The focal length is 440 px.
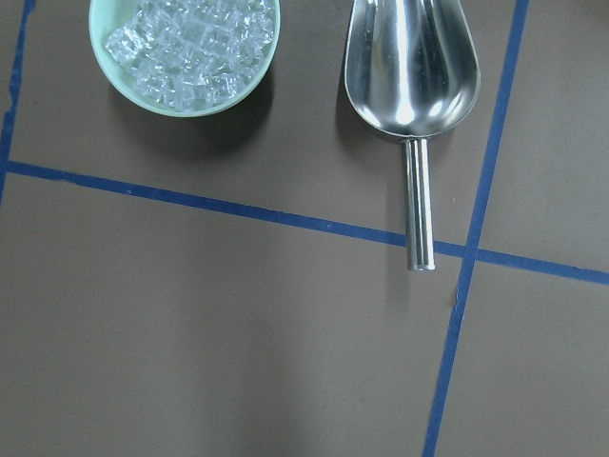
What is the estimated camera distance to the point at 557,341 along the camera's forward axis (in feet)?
1.194

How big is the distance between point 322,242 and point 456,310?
0.125 m

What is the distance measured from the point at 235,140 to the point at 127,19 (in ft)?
0.389

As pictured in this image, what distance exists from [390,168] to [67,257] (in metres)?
0.283

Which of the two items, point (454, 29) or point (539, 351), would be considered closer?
point (454, 29)

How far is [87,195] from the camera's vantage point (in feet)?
1.218

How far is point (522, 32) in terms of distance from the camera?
357mm

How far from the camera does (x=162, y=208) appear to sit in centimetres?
37.0

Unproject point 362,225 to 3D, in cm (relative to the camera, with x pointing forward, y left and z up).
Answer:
(36.6, -4.7, 0.2)

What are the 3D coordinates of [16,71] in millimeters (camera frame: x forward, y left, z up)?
(370, 244, 131)

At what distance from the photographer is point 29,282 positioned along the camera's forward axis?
37.5 centimetres

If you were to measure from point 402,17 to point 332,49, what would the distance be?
6.0 cm

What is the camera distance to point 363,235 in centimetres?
36.6

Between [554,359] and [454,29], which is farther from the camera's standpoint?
[554,359]

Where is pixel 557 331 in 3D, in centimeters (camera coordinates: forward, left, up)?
(36.4, -20.8, -8.7)

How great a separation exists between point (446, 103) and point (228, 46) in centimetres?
16.9

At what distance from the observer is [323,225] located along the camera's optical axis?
1.203 feet

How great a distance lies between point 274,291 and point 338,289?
0.175 feet

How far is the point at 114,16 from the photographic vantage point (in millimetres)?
326

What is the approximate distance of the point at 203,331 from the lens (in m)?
0.372

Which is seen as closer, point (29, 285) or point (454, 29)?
point (454, 29)
